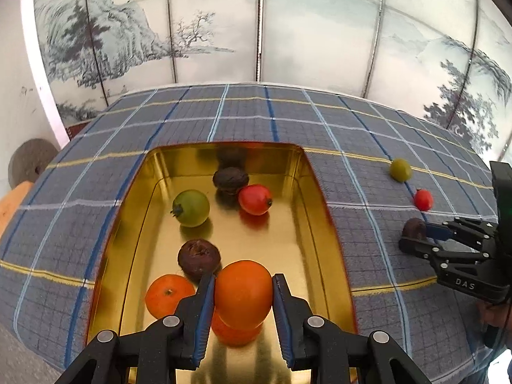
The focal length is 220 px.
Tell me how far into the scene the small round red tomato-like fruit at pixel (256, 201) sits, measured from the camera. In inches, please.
The small round red tomato-like fruit at pixel (256, 201) has a depth from the camera of 8.3 in.

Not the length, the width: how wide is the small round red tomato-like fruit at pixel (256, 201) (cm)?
The small round red tomato-like fruit at pixel (256, 201) is approximately 3.1 cm in width.

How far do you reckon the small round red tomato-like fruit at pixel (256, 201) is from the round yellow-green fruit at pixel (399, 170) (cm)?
From the small round red tomato-like fruit at pixel (256, 201) to the round yellow-green fruit at pixel (399, 170) it is 23.0 cm.

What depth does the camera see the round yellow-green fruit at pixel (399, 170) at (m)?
In camera coordinates, the round yellow-green fruit at pixel (399, 170) has a depth of 0.258 m.

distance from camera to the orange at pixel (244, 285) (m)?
The orange at pixel (244, 285) sits 0.102 m from the camera.

